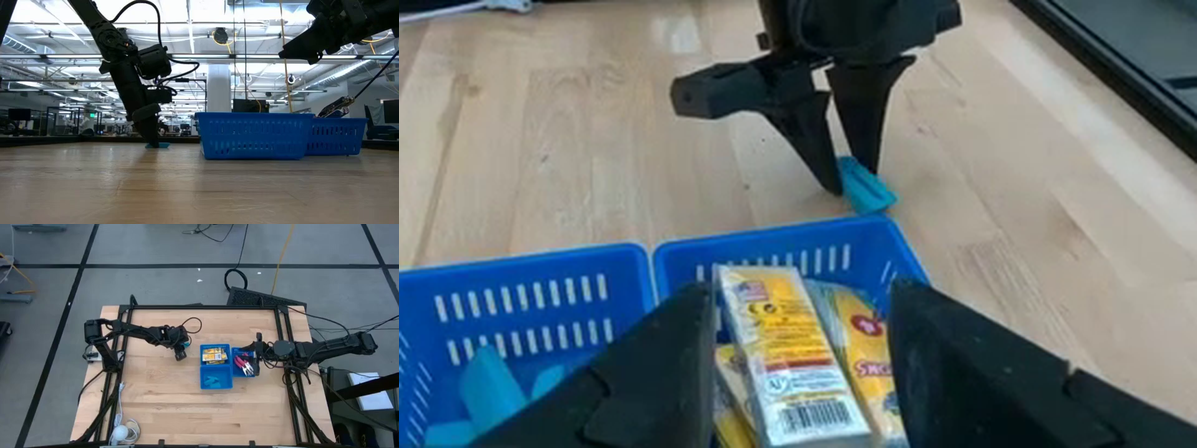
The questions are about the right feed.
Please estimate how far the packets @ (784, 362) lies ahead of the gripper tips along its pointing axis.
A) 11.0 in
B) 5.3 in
B
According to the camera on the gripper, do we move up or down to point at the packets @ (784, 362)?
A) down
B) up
A
